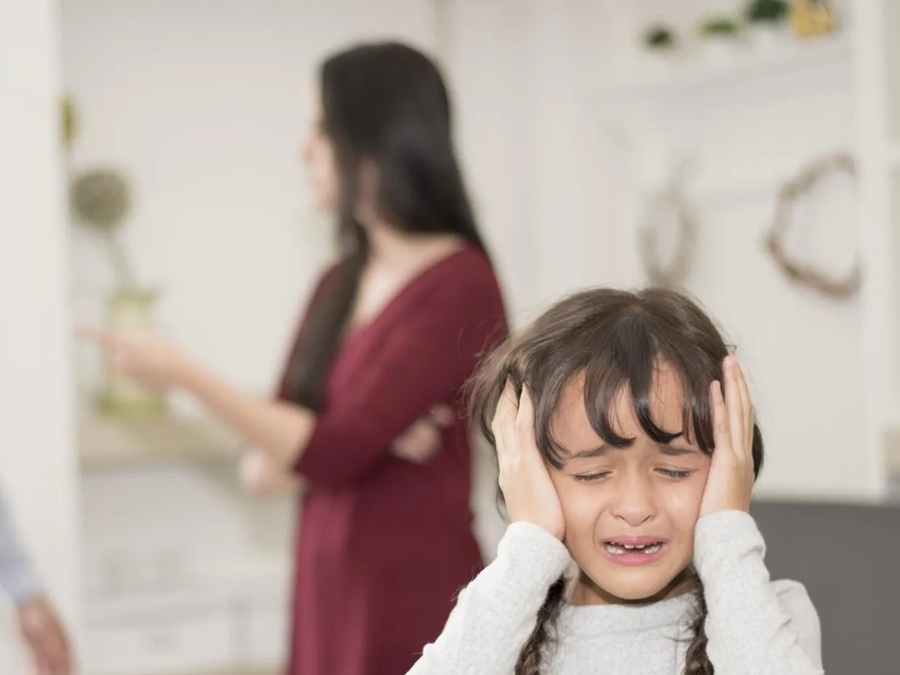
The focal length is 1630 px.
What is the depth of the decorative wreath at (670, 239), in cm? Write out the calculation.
Opposite edges: (678, 174), (664, 287)
Physical size ≈ 25.8 cm
Size in the image = √((678 − 664)² + (287 − 174)²) = 114 px
Depth = focal length × physical size / size in the image = 1630 × 25.8 / 114 = 368.9 cm
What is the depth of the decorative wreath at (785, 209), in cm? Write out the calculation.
Opposite edges: (827, 154), (835, 299)
Physical size ≈ 29.5 cm
Size in the image = √((835 − 827)² + (299 − 154)²) = 145 px
Depth = focal length × physical size / size in the image = 1630 × 29.5 / 145 = 331.6 cm
